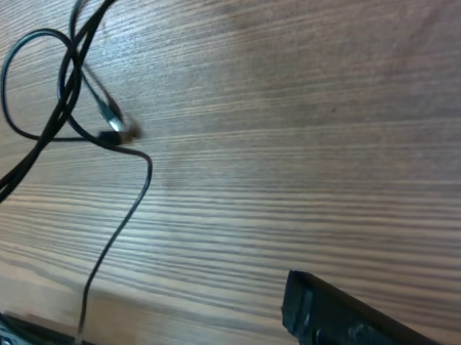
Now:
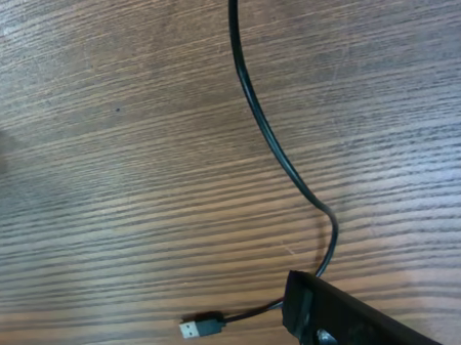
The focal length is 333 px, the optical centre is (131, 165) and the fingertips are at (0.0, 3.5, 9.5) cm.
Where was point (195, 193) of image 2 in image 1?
[391, 205]
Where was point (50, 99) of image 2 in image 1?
[268, 92]
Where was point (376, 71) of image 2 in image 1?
out of view
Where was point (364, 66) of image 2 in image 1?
out of view
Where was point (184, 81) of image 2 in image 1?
[418, 91]
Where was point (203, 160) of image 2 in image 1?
[414, 172]
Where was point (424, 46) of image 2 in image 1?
out of view
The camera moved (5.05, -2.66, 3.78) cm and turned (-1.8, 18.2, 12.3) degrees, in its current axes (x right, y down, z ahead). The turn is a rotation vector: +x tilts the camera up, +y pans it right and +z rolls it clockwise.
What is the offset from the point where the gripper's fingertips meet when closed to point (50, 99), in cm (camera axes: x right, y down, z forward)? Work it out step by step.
Match in image 1: (268, 92)
Lens distortion: small
Corrected for the turn = (268, 92) rotated by (1.8, -18.2, -12.3) degrees = (138, 71)
Parallax in x = 138 − 50 = 88 px
Pixels from centre = 138 − 131 = 7 px
Depth = (focal length × move right − pixels from centre × move ahead) ÷ parallax = (333 × 5.05 − 7 × 3.78) ÷ 88 = (1681.65 − 26.46) ÷ 88 = 1655.19 ÷ 88 = 18.8 cm
Right of the camera = (x − centre x) × depth ÷ focal length = (50 − 131) × 18.8 ÷ 333 = -4.6 cm
Down from the camera = (y − centre y) × depth ÷ focal length = (99 − 165) × 18.8 ÷ 333 = -3.7 cm
From the fingertips = (right, down, depth) − fingertips = (-4.6, -3.7, 18.8) − (0.0, 3.5, 9.5) = (-4.6, -7.2, 9.3) cm
Is that point where the fingertips would close? no
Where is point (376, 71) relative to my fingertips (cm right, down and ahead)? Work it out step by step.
Match in image 1: out of view, so can't triangulate
Depth ≈ 15.5 cm
Right of the camera = (x − centre x) × depth ÷ focal length = (376 − 131) × 15.5 ÷ 333 = 11.4 cm
Down from the camera = (y − centre y) × depth ÷ focal length = (71 − 165) × 15.5 ÷ 333 = -4.4 cm
From the fingertips = (right, down, depth) − fingertips = (11.4, -4.4, 15.5) − (0.0, 3.5, 9.5) = (11.4, -7.9, 6.0) cm
Is that point where the fingertips would close? no
